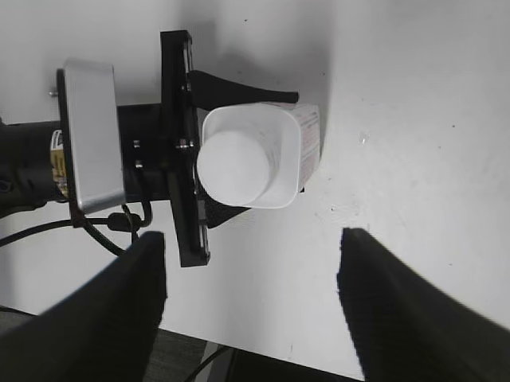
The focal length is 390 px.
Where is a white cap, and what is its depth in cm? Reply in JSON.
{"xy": [233, 162], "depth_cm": 18.5}
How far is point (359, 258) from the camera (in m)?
0.101
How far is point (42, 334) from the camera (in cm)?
6.9
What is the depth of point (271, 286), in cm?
34.3
